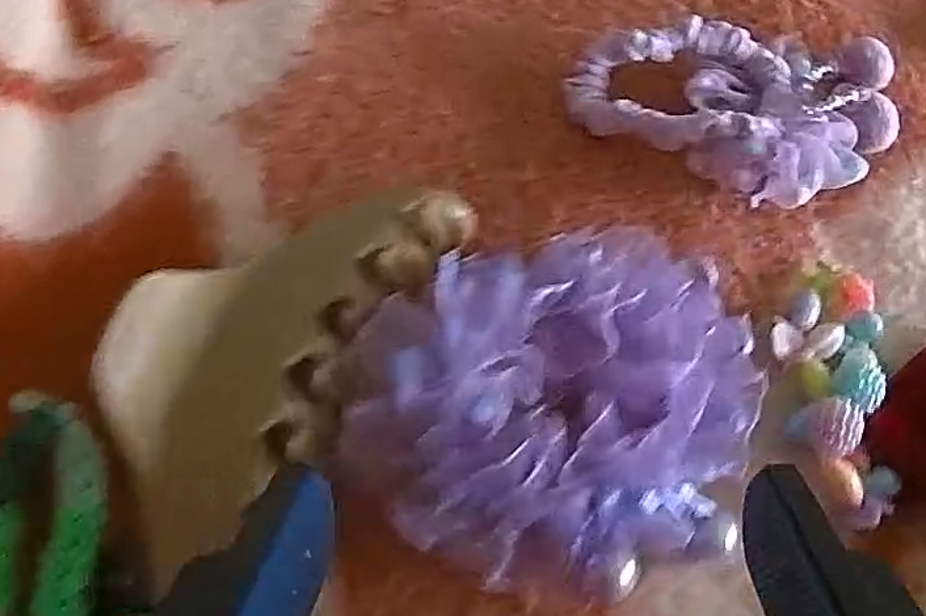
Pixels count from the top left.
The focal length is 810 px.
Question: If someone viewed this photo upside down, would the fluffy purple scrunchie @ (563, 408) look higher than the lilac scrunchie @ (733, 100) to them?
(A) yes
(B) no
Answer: A

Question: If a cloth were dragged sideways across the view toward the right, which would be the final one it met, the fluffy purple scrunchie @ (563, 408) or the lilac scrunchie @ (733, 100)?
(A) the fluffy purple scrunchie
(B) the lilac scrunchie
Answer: B

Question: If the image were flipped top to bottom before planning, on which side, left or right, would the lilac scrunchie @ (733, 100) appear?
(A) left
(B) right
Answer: B

